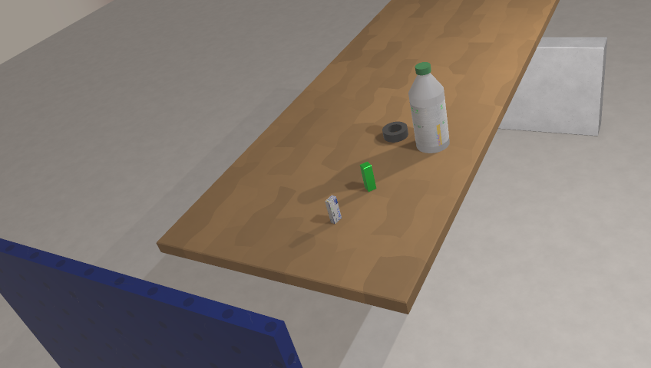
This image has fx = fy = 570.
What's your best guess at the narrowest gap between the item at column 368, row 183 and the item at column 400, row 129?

~5.9 in

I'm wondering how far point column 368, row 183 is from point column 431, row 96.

~8.2 in

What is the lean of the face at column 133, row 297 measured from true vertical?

~0°

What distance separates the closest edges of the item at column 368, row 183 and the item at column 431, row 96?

~5.4 in

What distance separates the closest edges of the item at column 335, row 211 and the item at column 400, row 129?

~10.0 in

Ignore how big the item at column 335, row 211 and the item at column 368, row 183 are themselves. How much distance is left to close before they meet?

~3.4 in

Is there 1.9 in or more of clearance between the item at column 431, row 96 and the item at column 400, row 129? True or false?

false

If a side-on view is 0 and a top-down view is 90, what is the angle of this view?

~35°

